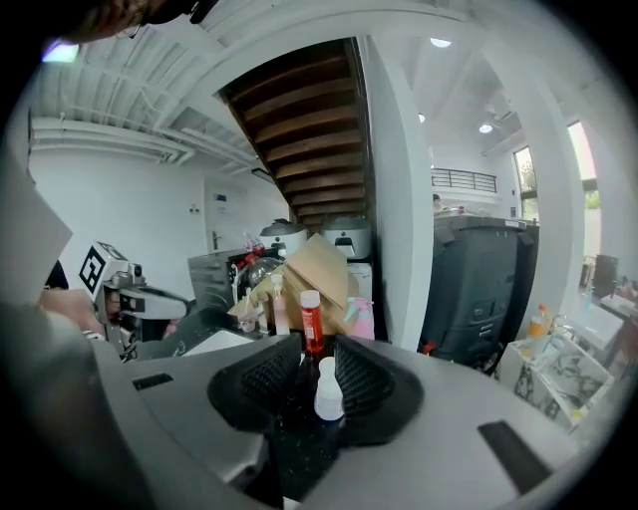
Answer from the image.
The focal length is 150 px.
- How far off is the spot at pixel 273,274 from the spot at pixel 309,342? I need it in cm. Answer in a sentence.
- distance from the spot at pixel 309,342 to the spot at pixel 273,274 is roughly 26.7 cm
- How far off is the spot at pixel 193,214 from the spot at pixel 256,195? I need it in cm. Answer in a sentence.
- distance from the spot at pixel 256,195 to the spot at pixel 193,214 is roughly 165.1 cm
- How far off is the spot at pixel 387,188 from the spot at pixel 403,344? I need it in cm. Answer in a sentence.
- distance from the spot at pixel 403,344 to the spot at pixel 387,188 is roughly 121.3 cm
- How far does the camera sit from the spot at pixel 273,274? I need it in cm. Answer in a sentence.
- The estimated depth of the spot at pixel 273,274 from the camera is 53.2 cm.
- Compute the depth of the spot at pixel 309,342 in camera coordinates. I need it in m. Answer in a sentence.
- Looking through the camera, the spot at pixel 309,342 is about 0.453 m away.
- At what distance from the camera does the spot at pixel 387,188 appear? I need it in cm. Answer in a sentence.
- The distance from the camera to the spot at pixel 387,188 is 121.2 cm.
